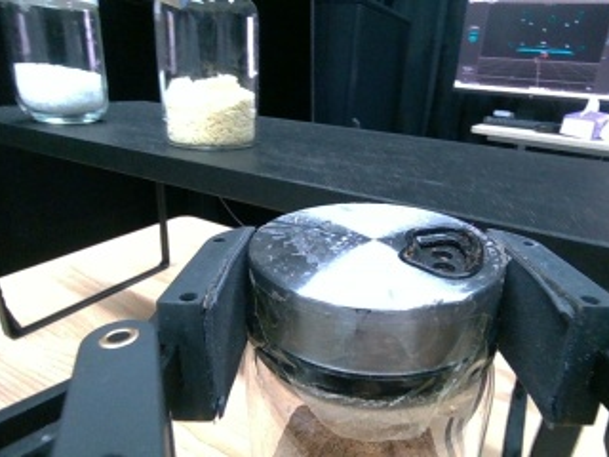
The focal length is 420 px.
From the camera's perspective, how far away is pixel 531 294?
0.238ft

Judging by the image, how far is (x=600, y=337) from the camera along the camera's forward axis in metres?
0.061

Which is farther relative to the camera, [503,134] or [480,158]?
[503,134]

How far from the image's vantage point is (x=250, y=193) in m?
0.205

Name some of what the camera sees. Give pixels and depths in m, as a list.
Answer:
- silver metal lid (377,315): 0.060 m

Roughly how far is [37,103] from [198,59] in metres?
0.153

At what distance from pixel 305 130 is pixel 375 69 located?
149.6 centimetres

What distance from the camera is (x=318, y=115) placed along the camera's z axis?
5.271 ft

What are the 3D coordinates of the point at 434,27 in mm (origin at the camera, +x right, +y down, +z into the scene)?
(620, -954, 1916)

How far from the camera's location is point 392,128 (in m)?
2.051

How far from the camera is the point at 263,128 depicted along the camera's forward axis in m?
0.344

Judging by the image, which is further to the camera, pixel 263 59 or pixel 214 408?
pixel 263 59

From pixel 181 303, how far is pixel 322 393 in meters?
0.027

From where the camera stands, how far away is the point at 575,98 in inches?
58.51

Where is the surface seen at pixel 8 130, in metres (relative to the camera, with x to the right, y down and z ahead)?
(-0.211, -0.070, 0.308)

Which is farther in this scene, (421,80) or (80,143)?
(421,80)

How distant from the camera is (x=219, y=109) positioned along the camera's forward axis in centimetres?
24.2

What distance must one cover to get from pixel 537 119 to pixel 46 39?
1.823 m
